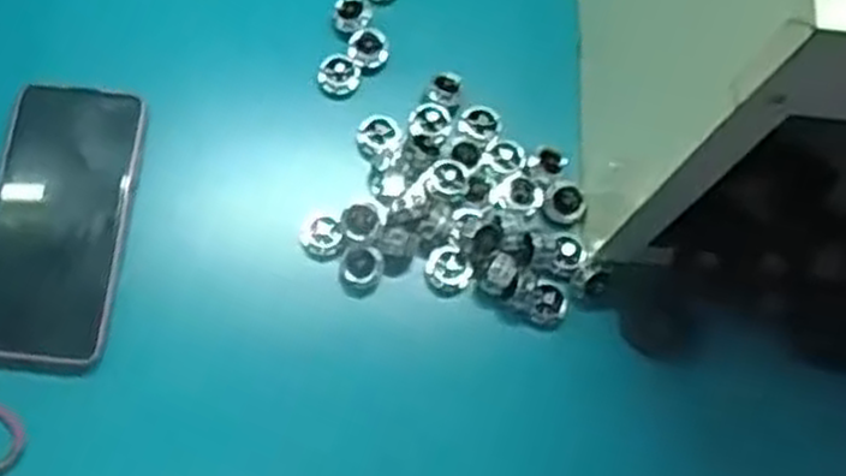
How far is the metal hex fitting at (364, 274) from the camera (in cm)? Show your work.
Opposite edges: (361, 246), (361, 295)
Real span ≈ 2.9 cm
Apparent span = 295 - 246 = 49 px
Focal length ≈ 930 px
Depth = focal length · real span / apparent span = 930 · 2.9 / 49 = 55.0 cm
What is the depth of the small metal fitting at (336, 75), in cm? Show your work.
Opposite edges: (316, 75), (362, 75)
Real span ≈ 2.9 cm
Apparent span = 362 - 316 = 46 px
Depth = focal length · real span / apparent span = 930 · 2.9 / 46 = 58.6 cm
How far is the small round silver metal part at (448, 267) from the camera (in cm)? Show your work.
Opposite edges: (448, 244), (448, 296)
Real span ≈ 3.0 cm
Apparent span = 296 - 244 = 52 px
Depth = focal length · real span / apparent span = 930 · 3.0 / 52 = 53.7 cm
